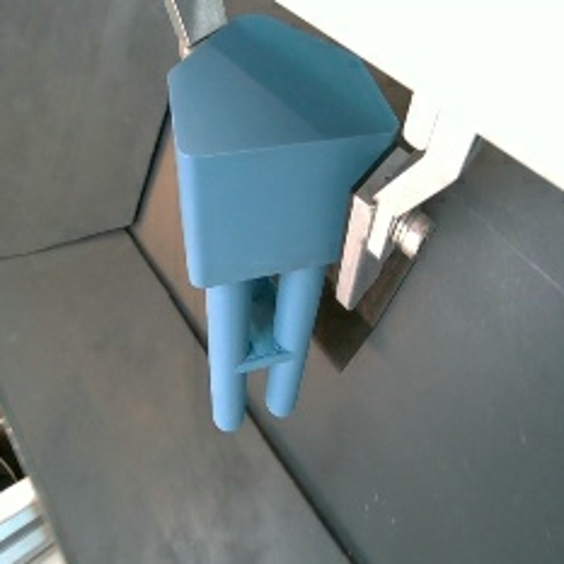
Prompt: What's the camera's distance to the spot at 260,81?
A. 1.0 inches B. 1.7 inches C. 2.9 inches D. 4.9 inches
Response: D.

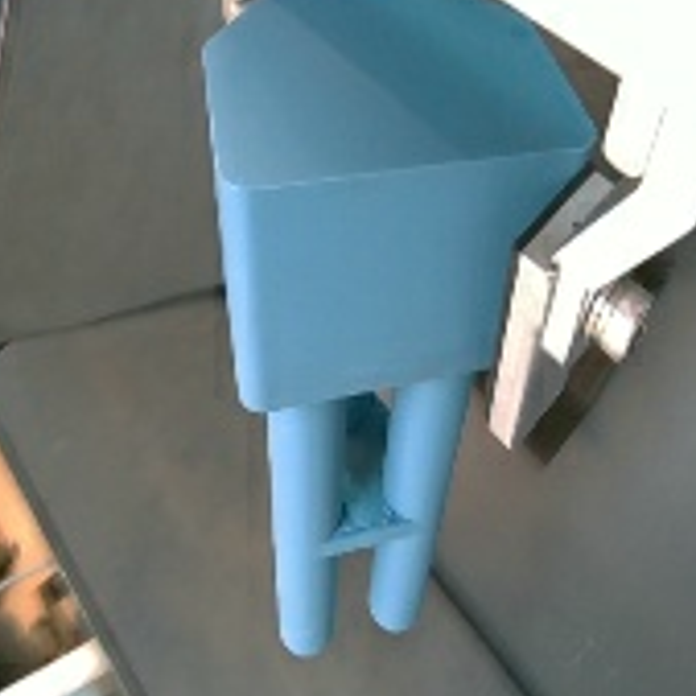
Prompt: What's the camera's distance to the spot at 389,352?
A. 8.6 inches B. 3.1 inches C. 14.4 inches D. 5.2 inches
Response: D.

